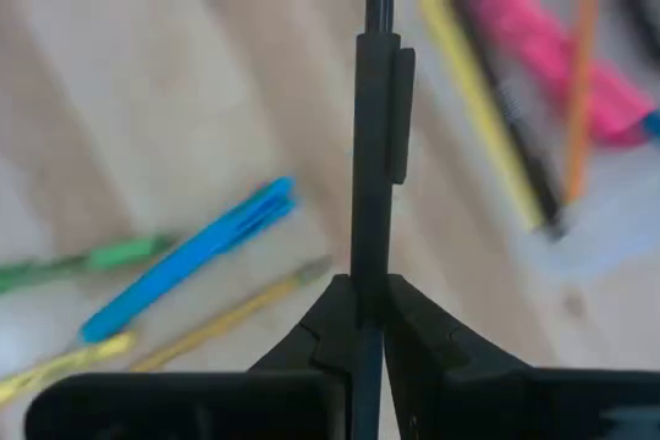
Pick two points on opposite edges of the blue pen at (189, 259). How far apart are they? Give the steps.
Real size ≈ 13.6 cm
Endpoints: (79, 337), (293, 187)
Apparent size = √((293 − 79)² + (337 − 187)²) = 261 px
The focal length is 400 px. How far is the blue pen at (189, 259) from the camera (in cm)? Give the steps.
Distance from the camera = focal length × real size ÷ apparent size = 400 × 13.6 ÷ 261 = 20.8 cm
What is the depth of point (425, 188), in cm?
20.6
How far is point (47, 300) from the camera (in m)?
0.215
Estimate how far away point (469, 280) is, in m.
0.209
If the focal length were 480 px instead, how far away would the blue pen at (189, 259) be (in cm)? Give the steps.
Distance from the camera = focal length × real size ÷ apparent size = 480 × 13.6 ÷ 261 = 25.0 cm
